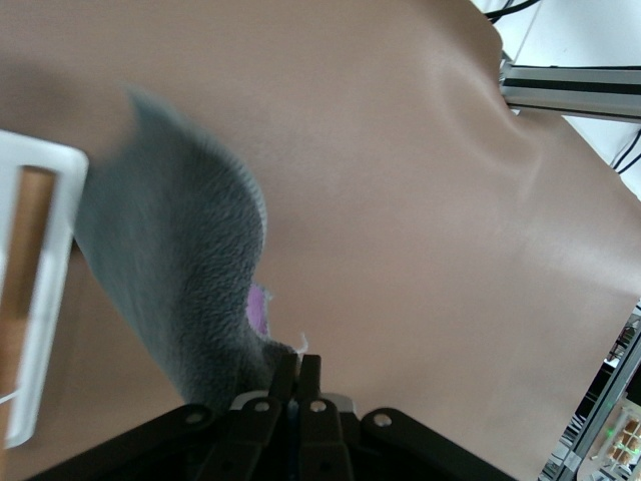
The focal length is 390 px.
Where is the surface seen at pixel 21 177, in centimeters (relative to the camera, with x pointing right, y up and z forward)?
(-13.5, 3.0, 17.2)

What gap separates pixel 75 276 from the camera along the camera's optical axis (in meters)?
0.293

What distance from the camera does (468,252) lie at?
0.593 m

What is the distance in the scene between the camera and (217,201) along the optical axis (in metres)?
0.178

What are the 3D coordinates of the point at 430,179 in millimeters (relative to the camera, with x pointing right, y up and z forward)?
(133, 81, 483)

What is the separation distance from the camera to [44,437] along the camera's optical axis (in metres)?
0.323

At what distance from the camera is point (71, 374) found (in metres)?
0.317

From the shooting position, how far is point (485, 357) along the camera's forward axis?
77.0 centimetres

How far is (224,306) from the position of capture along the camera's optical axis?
157mm

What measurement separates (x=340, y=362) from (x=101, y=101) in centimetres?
39.5

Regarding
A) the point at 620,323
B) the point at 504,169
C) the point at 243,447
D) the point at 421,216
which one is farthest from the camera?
the point at 620,323

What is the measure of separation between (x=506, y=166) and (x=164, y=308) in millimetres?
539

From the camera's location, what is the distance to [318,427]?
0.108m

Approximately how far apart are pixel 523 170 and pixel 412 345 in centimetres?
31.9

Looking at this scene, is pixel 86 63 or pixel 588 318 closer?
pixel 86 63

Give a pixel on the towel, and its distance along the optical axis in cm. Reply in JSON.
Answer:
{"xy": [180, 272], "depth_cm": 16.4}

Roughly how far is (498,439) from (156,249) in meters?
1.104

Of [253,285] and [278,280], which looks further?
[278,280]
